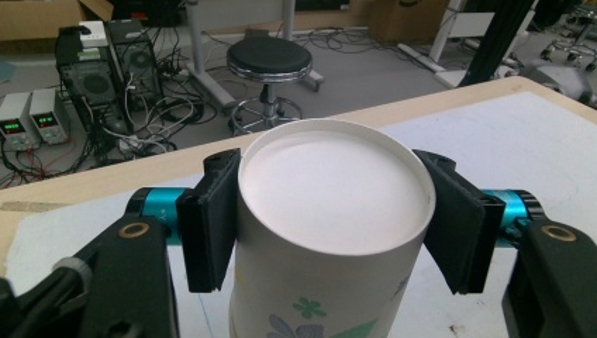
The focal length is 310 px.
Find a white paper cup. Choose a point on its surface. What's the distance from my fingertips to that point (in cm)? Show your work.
Where the fingertips would meet: pixel (324, 189), depth ≈ 11.4 cm
White paper cup: pixel (337, 204), depth ≈ 8.7 cm
Ahead = object depth - fingertip depth = 8.7 - 11.4 = -2.7 cm
Right of the fingertips ≈ 0.1 cm
Down from the fingertips ≈ 0.3 cm
Total distance = √(ahead² + right² + down²) = √((-2.7)² + 0.1² + 0.3²) = 2.7 cm
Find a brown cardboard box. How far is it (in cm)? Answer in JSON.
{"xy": [400, 24], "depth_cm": 241.3}
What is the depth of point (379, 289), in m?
0.080
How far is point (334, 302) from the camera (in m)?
0.079
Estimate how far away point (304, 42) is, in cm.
239.8
